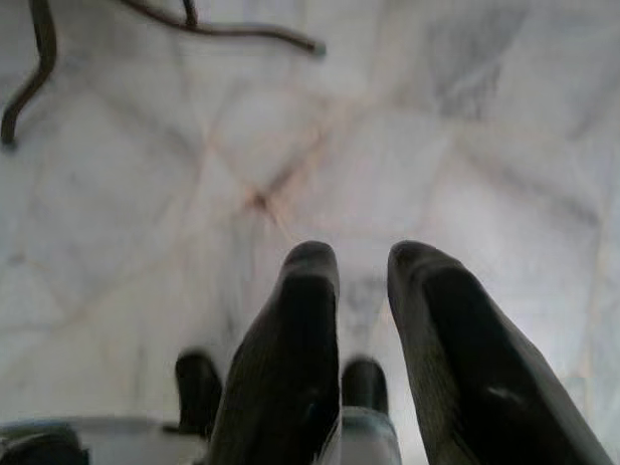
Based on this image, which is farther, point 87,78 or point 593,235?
point 87,78

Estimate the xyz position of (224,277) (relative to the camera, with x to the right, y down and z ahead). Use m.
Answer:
(-0.149, 0.079, 0.699)

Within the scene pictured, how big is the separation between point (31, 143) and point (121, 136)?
0.690 feet

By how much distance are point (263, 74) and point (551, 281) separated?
2.088 ft

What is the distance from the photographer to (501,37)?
75.3cm

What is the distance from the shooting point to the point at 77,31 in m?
0.89

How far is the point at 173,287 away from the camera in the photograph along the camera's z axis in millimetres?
708

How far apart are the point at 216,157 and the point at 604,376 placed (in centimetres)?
73.0

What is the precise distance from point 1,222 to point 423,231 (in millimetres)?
850

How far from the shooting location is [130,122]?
836 mm

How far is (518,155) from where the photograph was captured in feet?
2.23

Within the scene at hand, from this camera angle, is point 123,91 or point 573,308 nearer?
point 573,308

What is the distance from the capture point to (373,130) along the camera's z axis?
2.374 ft

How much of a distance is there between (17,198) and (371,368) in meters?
0.80

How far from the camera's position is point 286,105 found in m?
0.77

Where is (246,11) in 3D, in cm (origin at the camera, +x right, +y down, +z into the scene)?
(-13.6, -47.3, 85.1)

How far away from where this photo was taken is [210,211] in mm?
733

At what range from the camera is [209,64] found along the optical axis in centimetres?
83.2

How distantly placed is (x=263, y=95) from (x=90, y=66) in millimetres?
412

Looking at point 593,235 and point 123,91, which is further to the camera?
point 123,91

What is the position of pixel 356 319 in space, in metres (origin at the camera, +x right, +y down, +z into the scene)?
(0.075, 0.142, 0.657)
